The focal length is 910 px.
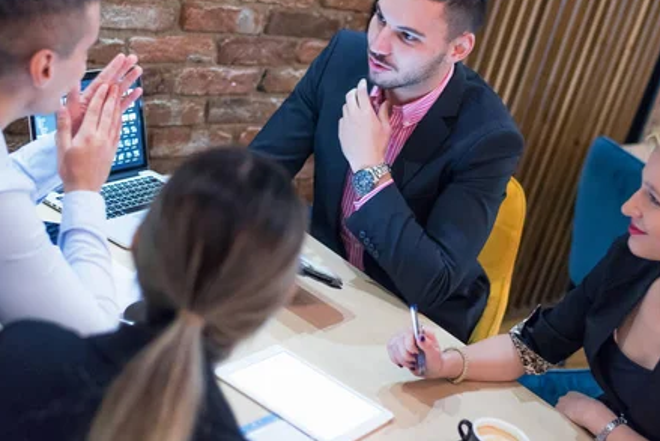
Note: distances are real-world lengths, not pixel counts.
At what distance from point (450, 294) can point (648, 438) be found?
0.50 m

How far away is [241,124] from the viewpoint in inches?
100

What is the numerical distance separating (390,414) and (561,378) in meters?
0.68

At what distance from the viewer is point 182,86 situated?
2.36 m

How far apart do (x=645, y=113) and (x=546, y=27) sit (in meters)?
0.82

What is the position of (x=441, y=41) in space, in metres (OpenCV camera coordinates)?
(0.25, -0.40, 2.00)

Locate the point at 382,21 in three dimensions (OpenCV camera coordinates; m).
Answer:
(0.12, -0.44, 2.02)

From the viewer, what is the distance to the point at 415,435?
1462 millimetres

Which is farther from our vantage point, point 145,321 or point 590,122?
point 590,122

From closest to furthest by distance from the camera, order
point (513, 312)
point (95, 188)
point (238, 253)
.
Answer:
point (238, 253), point (95, 188), point (513, 312)

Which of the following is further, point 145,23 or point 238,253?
point 145,23

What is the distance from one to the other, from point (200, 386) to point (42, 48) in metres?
0.63

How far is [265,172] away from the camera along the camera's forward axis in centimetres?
97

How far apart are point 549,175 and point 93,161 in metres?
2.20

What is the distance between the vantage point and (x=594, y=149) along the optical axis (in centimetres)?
261

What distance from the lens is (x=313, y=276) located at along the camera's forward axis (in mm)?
1879

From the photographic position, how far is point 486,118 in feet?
6.67

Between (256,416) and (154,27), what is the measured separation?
46.4 inches

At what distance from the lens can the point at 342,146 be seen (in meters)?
1.99

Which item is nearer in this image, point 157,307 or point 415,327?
point 157,307

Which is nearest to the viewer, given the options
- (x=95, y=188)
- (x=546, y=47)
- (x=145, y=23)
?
(x=95, y=188)

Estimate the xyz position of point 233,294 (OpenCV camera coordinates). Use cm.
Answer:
(-10, 7, 92)

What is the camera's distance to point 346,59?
2153 mm
